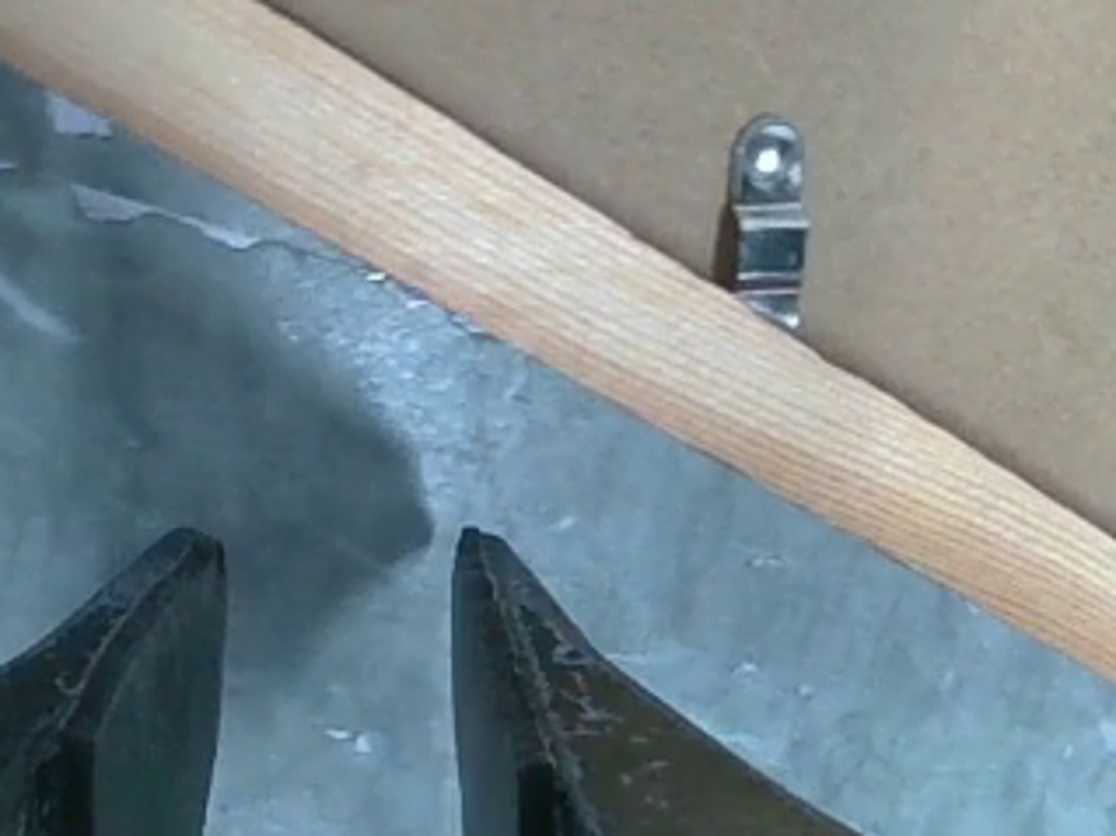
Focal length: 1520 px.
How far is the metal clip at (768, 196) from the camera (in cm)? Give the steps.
Actual size: about 1.9 cm
Opposite edges: (755, 309), (777, 122)
Size in pixels = sqrt((777 - 755)^2 + (309 - 122)^2) = 188 px
Depth = focal length * actual size / size in pixels = 1520 * 1.9 / 188 = 15.4 cm
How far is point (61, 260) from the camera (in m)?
0.138
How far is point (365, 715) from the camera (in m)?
0.164
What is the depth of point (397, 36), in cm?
13.5
